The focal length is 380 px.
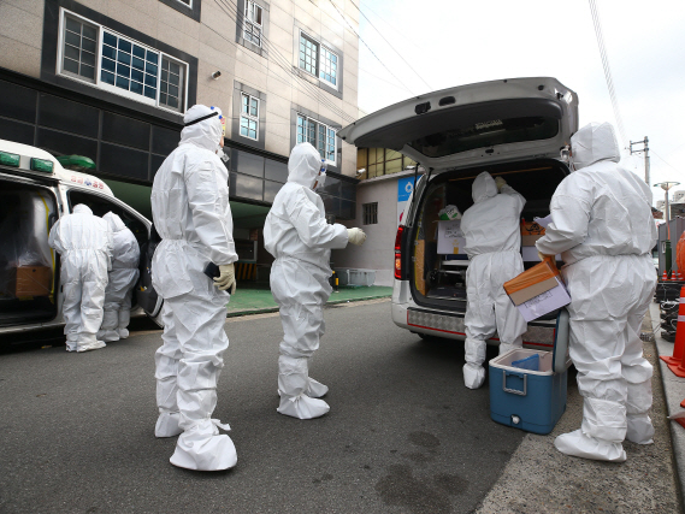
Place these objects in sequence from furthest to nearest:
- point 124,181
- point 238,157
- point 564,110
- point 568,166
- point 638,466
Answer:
point 238,157 > point 124,181 > point 568,166 > point 564,110 > point 638,466

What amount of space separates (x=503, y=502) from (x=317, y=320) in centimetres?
147

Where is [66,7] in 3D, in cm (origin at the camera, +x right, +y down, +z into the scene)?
(-593, -537, 840)

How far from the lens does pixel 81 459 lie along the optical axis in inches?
80.3

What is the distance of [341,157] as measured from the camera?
1527 centimetres

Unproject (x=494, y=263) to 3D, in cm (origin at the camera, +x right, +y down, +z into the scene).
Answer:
(132, 5, 329)

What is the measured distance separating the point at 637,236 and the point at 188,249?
2517 mm

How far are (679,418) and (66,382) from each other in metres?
4.45

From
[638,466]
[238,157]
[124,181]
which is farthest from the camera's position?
[238,157]

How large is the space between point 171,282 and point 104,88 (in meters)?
9.11

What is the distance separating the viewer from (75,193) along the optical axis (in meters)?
4.85

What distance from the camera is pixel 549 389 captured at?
231 centimetres

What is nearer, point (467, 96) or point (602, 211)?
point (602, 211)

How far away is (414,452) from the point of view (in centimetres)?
212

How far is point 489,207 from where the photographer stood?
3435 millimetres

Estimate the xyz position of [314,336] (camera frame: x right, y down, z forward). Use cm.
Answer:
(-19, 54, 262)

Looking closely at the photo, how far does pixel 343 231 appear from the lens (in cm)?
264

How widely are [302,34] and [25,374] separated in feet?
44.7

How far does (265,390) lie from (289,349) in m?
0.75

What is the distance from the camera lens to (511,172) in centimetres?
433

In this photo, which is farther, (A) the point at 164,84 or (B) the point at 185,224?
(A) the point at 164,84

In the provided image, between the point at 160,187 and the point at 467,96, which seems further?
the point at 467,96

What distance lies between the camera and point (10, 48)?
7711mm
